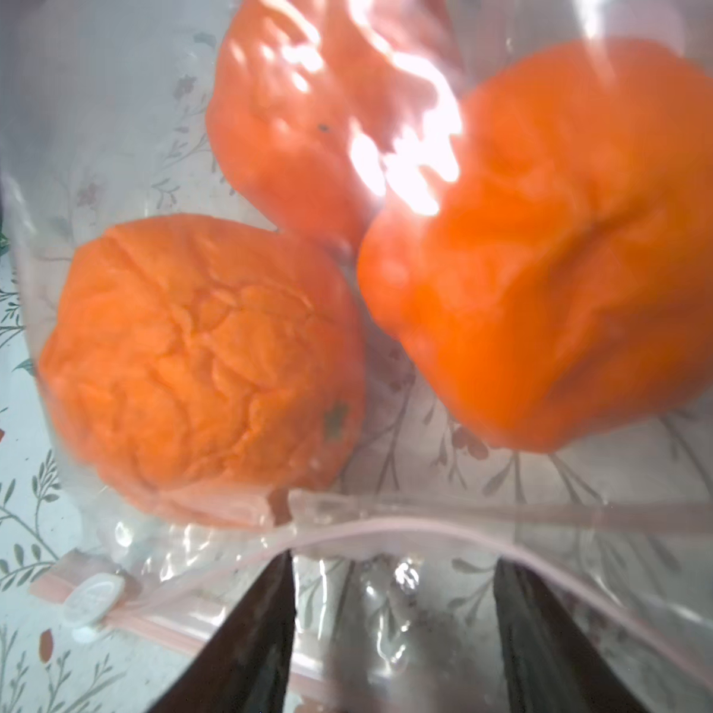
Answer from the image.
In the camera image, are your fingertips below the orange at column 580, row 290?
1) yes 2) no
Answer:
1) yes
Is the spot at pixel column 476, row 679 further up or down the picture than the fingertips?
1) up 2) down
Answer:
2) down
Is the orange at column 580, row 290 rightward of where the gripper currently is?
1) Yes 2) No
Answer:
1) Yes
